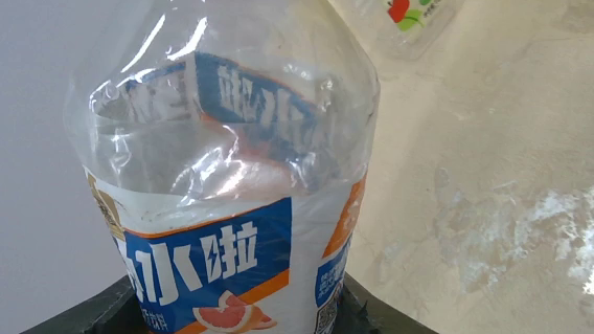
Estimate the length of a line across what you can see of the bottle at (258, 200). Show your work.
Physical size ≈ 5.8 cm
Endpoints: (86, 171), (356, 217)
Size in pixels = √((356 - 86)² + (217 - 171)²) = 274 px
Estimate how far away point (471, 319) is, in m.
0.324
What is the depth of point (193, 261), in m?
0.085
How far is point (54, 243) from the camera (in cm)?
56.6
